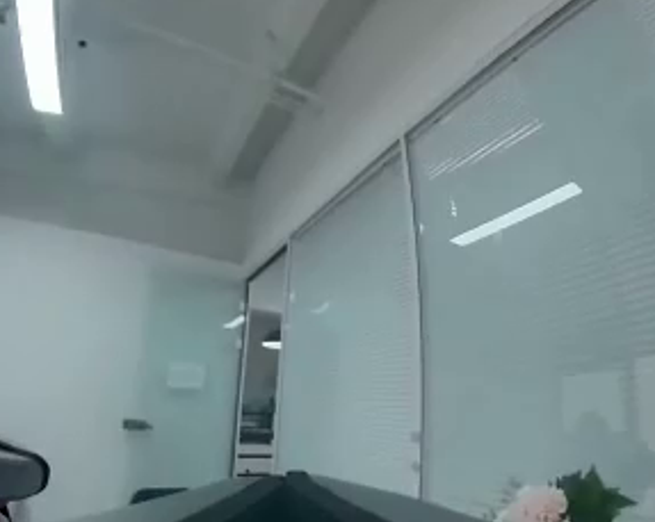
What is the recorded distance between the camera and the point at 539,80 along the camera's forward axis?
3.116ft

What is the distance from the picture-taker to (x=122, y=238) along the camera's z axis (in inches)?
100.78

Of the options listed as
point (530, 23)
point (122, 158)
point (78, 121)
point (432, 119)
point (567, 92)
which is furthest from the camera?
point (122, 158)

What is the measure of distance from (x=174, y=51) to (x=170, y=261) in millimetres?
1621

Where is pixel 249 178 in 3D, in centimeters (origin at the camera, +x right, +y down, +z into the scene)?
(-77.4, -84.6, 343.1)

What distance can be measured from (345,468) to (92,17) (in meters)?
2.924

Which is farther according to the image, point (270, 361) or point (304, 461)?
point (270, 361)

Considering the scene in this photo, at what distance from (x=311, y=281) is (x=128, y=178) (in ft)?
6.746

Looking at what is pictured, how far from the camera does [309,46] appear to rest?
89.57 inches

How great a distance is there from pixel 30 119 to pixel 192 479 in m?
3.286

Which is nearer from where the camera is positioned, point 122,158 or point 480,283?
point 480,283

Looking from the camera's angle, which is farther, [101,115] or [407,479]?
[101,115]

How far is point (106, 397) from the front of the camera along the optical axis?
208.4cm

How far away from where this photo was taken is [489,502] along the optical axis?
742mm

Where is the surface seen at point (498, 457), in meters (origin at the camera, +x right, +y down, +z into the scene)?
(0.456, 0.493, 0.772)

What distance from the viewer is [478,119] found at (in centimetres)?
115.0

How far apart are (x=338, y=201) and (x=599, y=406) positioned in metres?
1.498

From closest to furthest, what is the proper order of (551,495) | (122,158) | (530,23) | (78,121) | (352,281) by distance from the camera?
1. (551,495)
2. (530,23)
3. (352,281)
4. (78,121)
5. (122,158)

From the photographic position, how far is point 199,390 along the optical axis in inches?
97.38

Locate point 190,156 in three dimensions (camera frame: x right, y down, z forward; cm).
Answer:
(-125.7, -100.8, 304.3)

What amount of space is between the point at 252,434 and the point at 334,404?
4.506 feet

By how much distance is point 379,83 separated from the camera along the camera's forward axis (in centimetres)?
174.8

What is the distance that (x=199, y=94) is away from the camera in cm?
246.4
